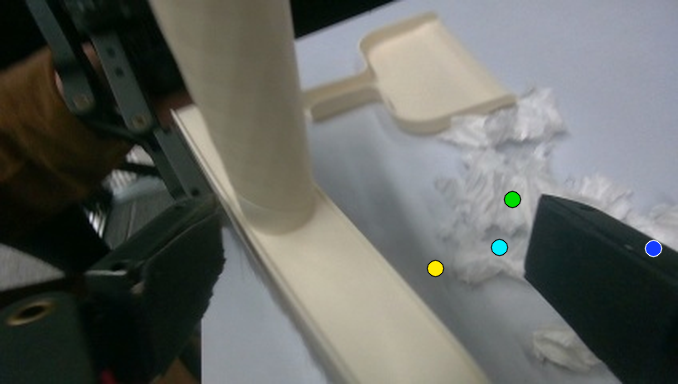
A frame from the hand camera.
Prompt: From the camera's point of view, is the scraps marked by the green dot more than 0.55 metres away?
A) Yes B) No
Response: B

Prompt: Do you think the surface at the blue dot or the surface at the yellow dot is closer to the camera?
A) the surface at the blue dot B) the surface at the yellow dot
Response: A

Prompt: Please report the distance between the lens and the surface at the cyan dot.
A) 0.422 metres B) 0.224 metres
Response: B

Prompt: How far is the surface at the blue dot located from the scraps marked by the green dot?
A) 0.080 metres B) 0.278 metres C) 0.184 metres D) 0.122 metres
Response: C

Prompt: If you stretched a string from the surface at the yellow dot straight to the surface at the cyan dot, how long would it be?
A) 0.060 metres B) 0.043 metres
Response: B

